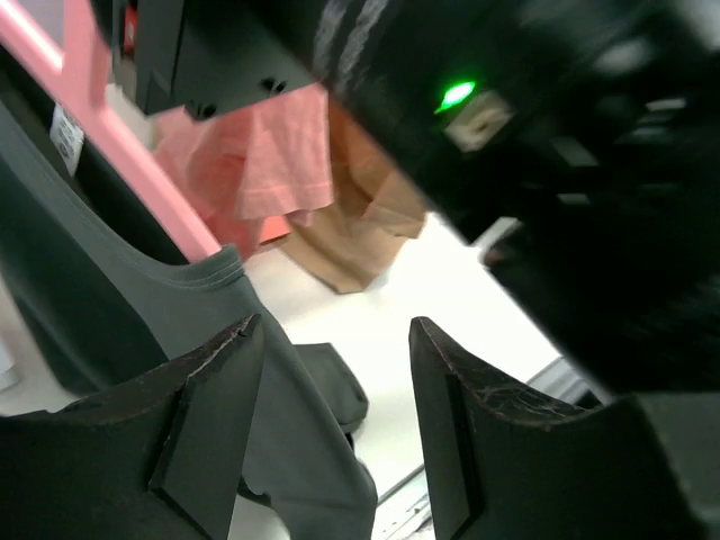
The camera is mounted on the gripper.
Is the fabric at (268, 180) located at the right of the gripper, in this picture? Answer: No.
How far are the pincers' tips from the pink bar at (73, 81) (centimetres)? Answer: 12.7 centimetres.
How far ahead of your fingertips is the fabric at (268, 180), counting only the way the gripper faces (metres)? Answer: 0.194 metres.
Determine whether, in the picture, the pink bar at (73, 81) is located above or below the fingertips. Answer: Above.
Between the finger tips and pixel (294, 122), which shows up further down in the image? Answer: The finger tips.
